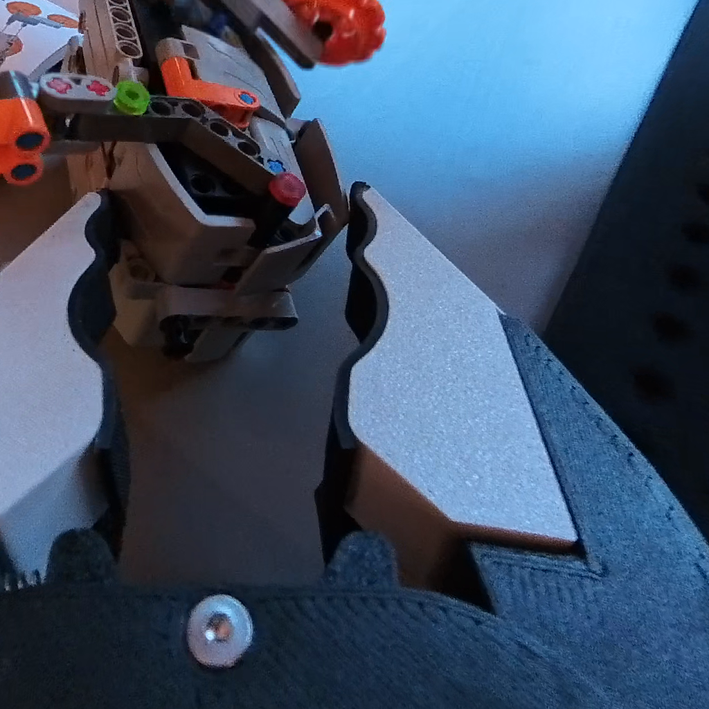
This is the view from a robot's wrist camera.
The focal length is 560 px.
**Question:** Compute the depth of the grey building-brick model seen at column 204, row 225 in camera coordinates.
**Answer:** Roughly 11.3 centimetres.

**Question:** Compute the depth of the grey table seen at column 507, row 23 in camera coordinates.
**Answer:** Roughly 28.0 centimetres.

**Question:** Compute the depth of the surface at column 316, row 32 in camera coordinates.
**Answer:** Roughly 15.4 centimetres.

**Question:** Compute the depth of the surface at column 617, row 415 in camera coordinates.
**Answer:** Roughly 17.7 centimetres.

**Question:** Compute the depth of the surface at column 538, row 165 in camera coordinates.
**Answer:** Roughly 24.0 centimetres.

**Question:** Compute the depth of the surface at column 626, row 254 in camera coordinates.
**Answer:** Roughly 20.6 centimetres.

